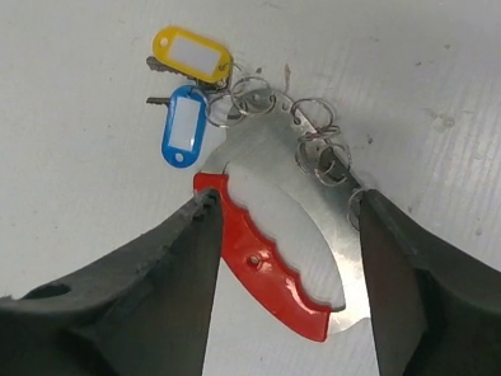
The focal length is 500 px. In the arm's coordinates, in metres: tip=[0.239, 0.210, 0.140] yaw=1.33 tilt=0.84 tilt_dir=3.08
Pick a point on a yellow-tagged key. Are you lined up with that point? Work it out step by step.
Yellow-tagged key: pixel (187, 52)
Spot straight below the gripper: (338, 162)
Error right in the picture ≈ -0.086 m
Error up in the picture ≈ 0.060 m
Picture right, in the arm's axes = (cos(yaw), sin(yaw)) = (cos(1.33), sin(1.33)) = (0.238, 0.971)
Picture up, in the arm's axes = (-sin(yaw), cos(yaw)) = (-0.971, 0.238)
Move = error right * picture right + error up * picture up = -0.086 * (0.238, 0.971) + 0.060 * (-0.971, 0.238) = (-0.079, -0.069) m
New position = tip + move = (0.239, 0.210) + (-0.079, -0.069) = (0.160, 0.141) m
Length of the move = sqrt((-0.079)^2 + (-0.069)^2) = 0.105 m
Lined up (within 0.02 m)? 0.105 >= 0.02, so no
